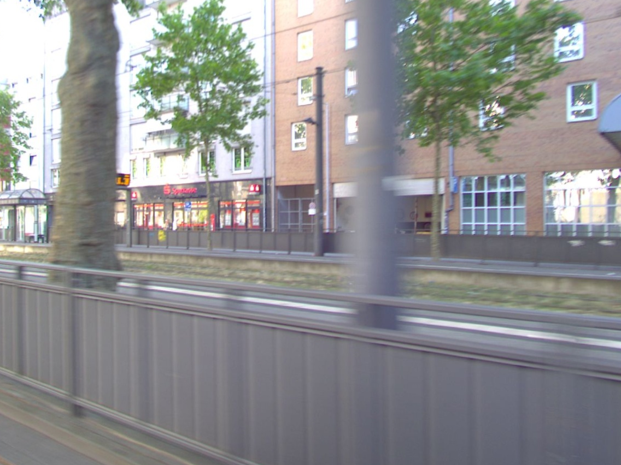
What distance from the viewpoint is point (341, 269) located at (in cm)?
1558

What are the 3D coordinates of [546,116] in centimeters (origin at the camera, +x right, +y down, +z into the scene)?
(1090, -528, 2681)

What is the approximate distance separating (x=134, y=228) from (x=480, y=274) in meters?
35.7

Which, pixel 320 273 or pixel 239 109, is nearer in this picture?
pixel 320 273

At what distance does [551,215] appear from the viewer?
27403mm

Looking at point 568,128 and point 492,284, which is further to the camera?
point 568,128

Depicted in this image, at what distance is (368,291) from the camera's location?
12.1 metres

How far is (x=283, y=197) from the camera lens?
119ft

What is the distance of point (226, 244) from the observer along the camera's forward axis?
2264 cm

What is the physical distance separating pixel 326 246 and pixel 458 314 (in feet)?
35.0

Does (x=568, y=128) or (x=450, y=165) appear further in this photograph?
(x=450, y=165)

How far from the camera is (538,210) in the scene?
2710 centimetres

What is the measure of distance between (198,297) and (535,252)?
11.0 metres

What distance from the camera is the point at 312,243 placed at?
20.1 metres

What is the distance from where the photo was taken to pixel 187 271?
55.7ft

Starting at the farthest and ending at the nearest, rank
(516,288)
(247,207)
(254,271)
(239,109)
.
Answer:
(247,207)
(239,109)
(254,271)
(516,288)

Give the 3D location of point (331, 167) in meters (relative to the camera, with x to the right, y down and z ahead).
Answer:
(1.19, -3.83, 33.18)

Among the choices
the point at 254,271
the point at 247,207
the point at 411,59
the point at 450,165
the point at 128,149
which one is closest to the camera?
the point at 411,59

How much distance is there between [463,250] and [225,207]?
24.5 metres

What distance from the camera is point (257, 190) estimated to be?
3612 centimetres

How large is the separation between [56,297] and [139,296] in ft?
4.55

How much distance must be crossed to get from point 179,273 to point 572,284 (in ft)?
33.5

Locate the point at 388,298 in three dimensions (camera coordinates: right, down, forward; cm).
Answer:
(148, 125, 1090)
